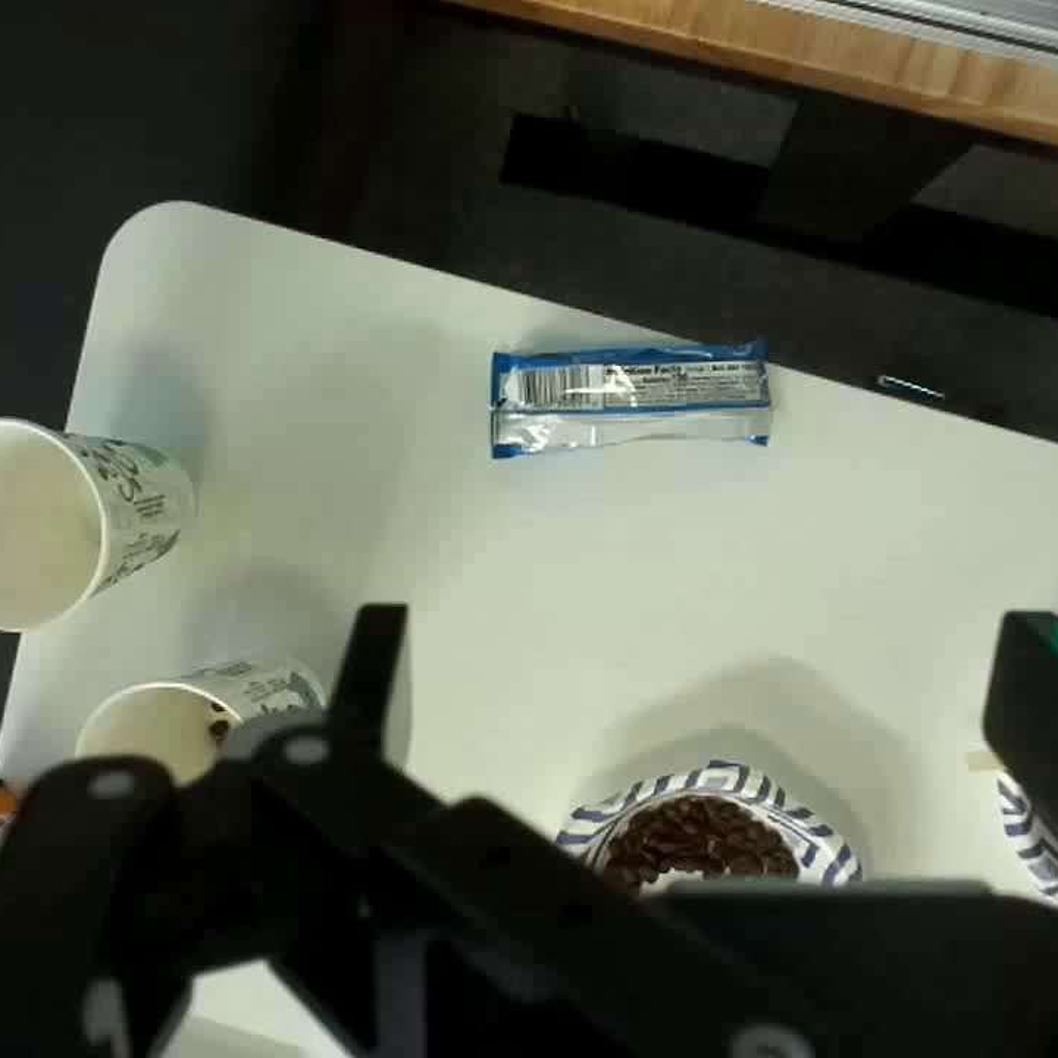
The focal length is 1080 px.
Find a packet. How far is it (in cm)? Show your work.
Location: (632, 396)
Opposite edges: (489, 406), (772, 392)
Size in pixels = √((772 - 489)² + (406 - 392)²) = 283 px
True size ≈ 12.8 cm
Depth = focal length × true size / size in pixels = 1080 × 12.8 / 283 = 48.8 cm
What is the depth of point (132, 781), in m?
0.107
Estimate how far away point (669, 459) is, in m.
0.510
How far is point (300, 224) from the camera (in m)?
0.891
